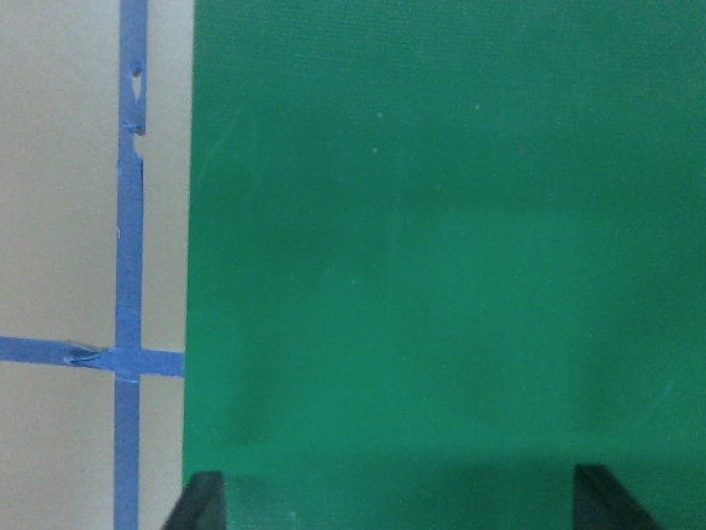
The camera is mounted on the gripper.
- the depth at the surface at (382, 137)? Answer in millimetres.
- 144 mm
- What's the length of the vector from the surface at (419, 279) to the surface at (598, 272)? Answer in millimetres.
- 46 mm
- In this picture, how far from the camera is the surface at (598, 272)? Answer in millimetres.
- 148 mm
- The surface at (382, 137) and the surface at (570, 194): distance? Answer in millimetres.
- 50 mm
- Does the surface at (419, 279) lie beyond 300 mm of the camera?
- no
- What's the camera depth reading for the surface at (282, 521)? Answer in millimetres.
- 157 mm
- Distance of the surface at (431, 245) from the lens? Answer in millimetres.
- 147 mm
